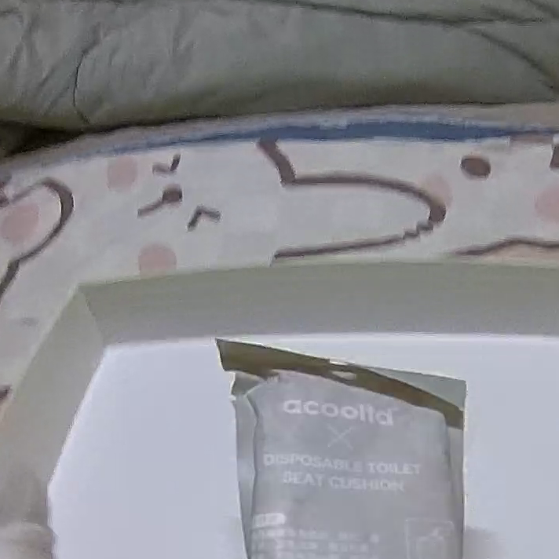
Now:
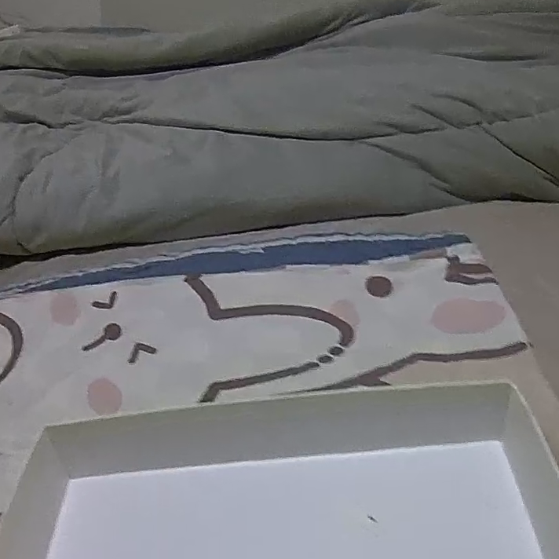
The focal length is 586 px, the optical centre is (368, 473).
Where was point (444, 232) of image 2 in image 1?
[547, 124]
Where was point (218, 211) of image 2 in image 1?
[300, 86]
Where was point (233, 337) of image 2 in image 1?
[308, 206]
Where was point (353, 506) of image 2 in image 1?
hidden
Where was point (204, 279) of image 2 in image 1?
[279, 144]
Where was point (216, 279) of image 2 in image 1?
[293, 146]
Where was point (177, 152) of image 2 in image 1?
[258, 25]
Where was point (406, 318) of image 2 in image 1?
[505, 201]
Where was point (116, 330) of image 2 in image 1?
[177, 193]
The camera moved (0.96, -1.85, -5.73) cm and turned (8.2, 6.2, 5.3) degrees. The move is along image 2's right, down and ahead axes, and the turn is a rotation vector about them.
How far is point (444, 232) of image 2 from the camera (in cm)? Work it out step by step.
Same point in image 1: (547, 124)
Lens distortion: too large to triangulate
Estimated depth ~ 62.6 cm
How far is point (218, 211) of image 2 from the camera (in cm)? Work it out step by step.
Same point in image 1: (300, 86)
Lens distortion: too large to triangulate
Estimated depth ~ 63.2 cm
